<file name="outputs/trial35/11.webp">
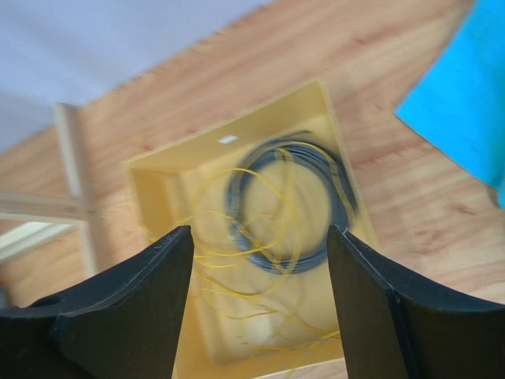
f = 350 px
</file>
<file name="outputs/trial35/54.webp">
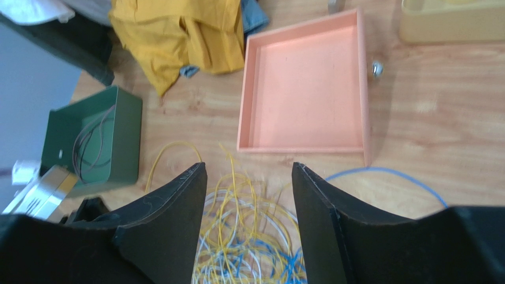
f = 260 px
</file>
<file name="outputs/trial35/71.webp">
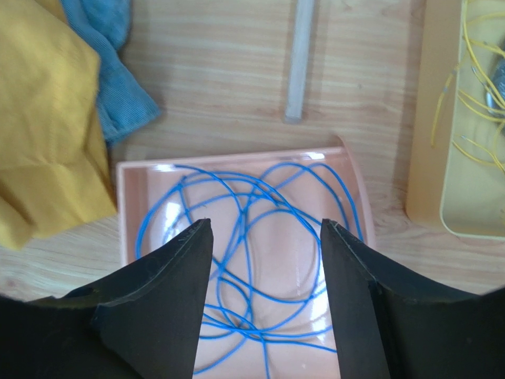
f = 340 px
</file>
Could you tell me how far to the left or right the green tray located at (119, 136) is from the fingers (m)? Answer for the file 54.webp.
Left 0.226 m

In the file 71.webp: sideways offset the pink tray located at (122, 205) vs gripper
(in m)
Left 0.102 m

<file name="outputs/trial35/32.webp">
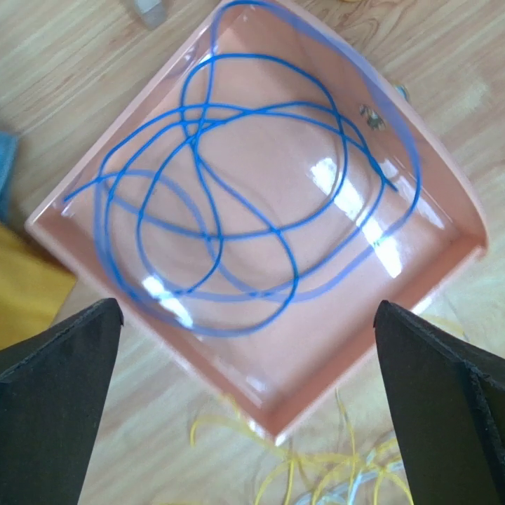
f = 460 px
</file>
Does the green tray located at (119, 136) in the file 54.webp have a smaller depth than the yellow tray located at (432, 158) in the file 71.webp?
No

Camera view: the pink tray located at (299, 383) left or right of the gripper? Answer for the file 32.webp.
Right

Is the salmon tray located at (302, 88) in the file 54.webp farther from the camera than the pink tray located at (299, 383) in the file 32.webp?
Yes

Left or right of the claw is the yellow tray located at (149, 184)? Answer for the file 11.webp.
Left

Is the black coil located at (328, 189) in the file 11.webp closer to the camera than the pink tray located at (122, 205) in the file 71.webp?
No

